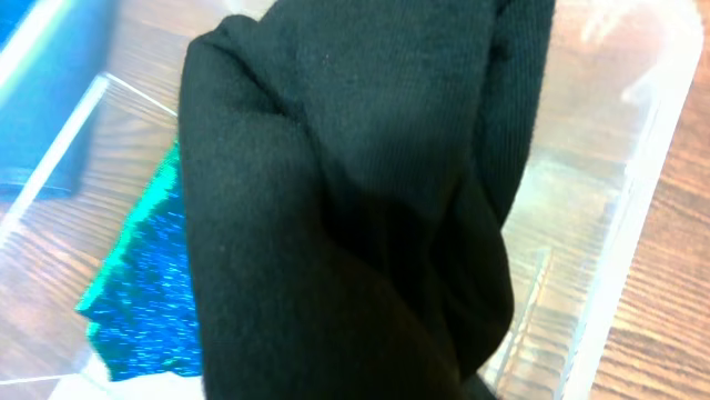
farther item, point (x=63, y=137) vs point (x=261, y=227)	point (x=63, y=137)
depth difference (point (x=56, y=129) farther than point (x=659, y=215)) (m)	0.080
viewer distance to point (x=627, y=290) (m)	0.222
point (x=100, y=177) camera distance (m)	0.310
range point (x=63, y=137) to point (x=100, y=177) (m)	0.050
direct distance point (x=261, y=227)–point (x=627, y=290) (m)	0.251
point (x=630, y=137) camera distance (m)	0.247
